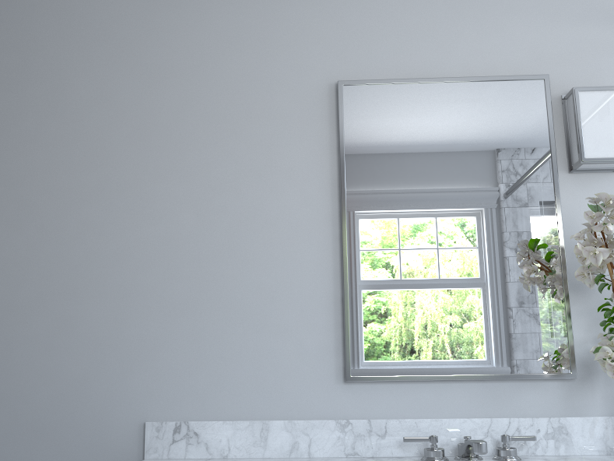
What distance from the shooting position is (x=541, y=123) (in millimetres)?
2250

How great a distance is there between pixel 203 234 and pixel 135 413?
1.95ft

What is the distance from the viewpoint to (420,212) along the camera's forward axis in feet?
7.22

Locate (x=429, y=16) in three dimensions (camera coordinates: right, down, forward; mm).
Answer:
(417, -730, 2363)

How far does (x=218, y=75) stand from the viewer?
2341 millimetres

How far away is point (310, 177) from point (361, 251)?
0.99 ft

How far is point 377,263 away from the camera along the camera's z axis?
2.17m

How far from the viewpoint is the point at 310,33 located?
2361 millimetres

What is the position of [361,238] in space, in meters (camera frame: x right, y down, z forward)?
(0.17, 0.03, 2.19)

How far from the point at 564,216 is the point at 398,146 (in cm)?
57

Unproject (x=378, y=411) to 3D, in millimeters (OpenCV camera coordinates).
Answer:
(218, 552, 2113)

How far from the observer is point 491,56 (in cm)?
233

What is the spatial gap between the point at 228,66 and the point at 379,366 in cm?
111

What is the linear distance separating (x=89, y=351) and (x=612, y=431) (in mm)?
1611

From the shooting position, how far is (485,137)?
2246 millimetres

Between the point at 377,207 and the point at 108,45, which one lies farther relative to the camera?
the point at 108,45

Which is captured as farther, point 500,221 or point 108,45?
point 108,45

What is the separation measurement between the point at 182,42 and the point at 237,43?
191 millimetres

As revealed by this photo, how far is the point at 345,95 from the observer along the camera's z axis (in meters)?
2.29

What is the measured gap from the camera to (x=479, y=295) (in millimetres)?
2148
